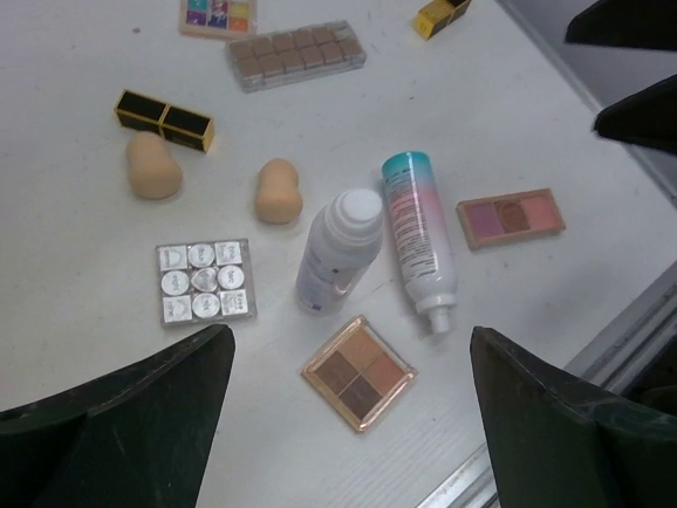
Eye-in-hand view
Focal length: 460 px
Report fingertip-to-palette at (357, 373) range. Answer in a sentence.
The distance from the fingertips to the palette at (357, 373) is 22.2 cm.
